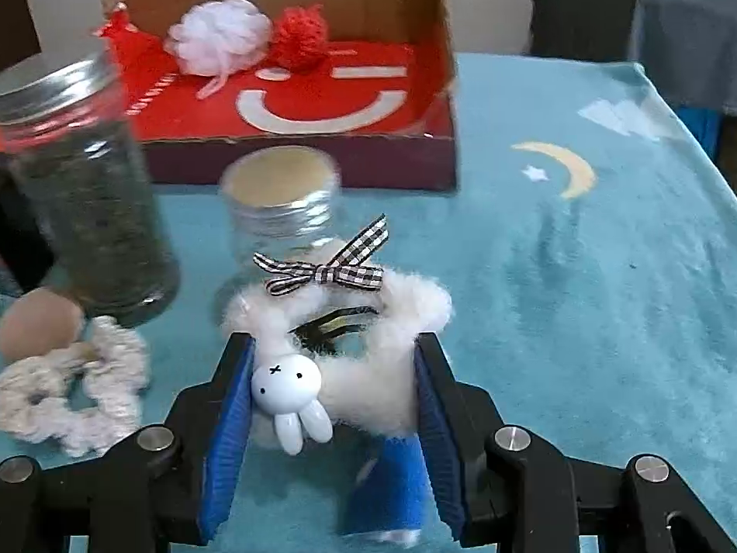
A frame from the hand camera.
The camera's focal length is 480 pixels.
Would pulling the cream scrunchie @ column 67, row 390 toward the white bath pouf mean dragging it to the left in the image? no
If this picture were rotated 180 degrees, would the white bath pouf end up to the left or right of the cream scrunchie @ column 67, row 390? left
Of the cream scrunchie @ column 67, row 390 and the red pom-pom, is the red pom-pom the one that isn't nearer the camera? yes
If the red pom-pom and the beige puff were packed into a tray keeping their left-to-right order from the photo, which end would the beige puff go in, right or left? left
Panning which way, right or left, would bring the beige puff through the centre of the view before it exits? left
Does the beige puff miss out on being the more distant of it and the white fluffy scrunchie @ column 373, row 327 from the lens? no
